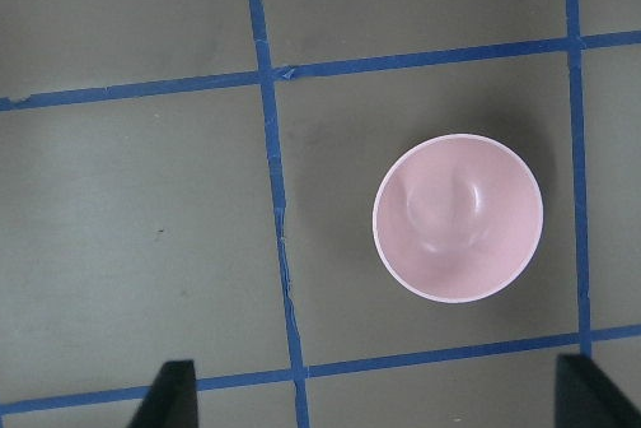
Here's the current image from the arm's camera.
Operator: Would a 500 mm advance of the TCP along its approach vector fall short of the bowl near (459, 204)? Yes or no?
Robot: no
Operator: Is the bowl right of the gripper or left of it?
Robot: right
